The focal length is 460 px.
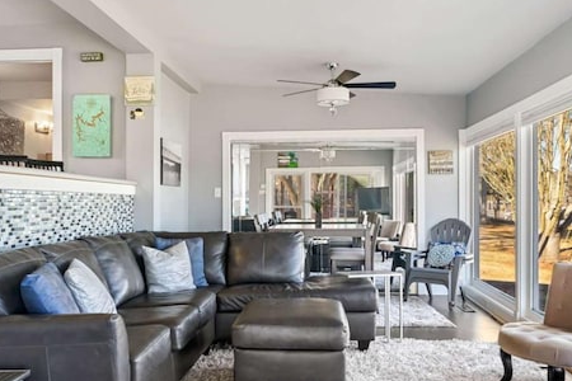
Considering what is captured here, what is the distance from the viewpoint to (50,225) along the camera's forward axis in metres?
3.34

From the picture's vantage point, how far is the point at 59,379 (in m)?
2.01

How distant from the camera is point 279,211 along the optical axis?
6732 mm

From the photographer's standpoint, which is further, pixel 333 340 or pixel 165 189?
pixel 165 189

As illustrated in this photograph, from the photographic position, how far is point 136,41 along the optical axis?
4.06 metres

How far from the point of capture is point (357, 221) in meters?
6.50

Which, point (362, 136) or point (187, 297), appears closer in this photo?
point (187, 297)

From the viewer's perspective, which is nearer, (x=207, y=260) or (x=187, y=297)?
(x=187, y=297)

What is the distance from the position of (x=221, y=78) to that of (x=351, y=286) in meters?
3.20

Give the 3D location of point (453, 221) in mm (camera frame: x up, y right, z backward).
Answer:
(-394, 2134, -5816)

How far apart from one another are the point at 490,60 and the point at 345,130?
2068 mm

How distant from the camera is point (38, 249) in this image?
2.81 m

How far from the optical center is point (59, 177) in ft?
11.2

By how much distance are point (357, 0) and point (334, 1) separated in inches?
6.6

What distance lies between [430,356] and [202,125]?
406 centimetres

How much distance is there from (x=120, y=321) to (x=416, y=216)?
467cm

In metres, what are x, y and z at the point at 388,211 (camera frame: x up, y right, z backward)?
(-0.29, 1.46, -6.51)

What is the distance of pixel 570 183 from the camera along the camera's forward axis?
3612 mm

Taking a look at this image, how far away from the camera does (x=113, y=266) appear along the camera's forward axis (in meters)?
3.36

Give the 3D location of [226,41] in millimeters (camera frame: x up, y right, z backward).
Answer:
(1397, -549, -4284)

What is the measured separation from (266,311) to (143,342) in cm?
76

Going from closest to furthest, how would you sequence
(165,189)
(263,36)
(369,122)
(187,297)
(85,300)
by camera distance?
(85,300) → (187,297) → (263,36) → (165,189) → (369,122)

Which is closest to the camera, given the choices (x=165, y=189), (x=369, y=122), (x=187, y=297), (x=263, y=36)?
(x=187, y=297)
